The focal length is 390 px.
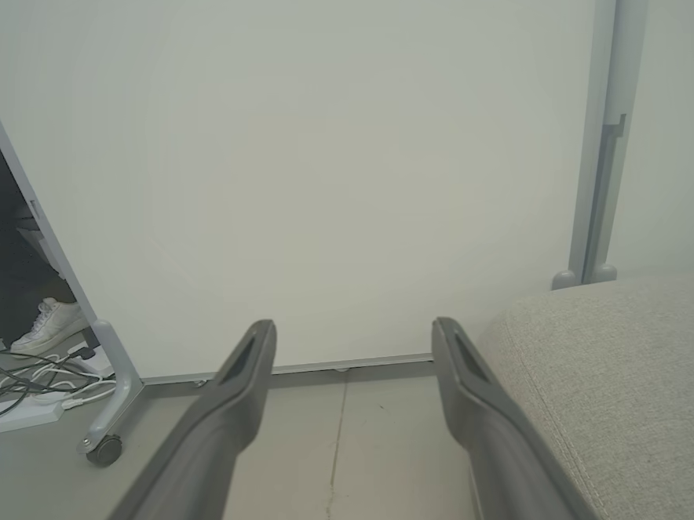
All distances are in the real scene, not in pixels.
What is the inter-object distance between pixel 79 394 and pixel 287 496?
708mm

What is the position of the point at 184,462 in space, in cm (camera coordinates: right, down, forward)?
(-2.9, 3.5, 6.4)

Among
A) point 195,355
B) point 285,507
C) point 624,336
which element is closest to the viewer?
point 624,336

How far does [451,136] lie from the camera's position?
65.4 cm

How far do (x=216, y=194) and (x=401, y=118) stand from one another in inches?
13.71

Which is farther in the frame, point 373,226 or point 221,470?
point 373,226

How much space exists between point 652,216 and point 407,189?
45.0cm

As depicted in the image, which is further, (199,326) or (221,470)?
(199,326)

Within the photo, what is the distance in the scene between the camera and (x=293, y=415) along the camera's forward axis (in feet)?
2.690

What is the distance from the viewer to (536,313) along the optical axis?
0.434 metres

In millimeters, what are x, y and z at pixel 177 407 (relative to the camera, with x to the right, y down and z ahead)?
(-413, 358, 903)

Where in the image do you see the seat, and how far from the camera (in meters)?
(679, 390), 0.275 meters

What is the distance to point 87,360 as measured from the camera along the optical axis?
1126mm

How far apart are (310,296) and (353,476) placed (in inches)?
13.73

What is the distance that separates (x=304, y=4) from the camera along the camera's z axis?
590mm

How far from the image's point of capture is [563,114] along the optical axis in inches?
24.96

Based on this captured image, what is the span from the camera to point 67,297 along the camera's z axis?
1.346m

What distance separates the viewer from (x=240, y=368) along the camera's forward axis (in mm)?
89
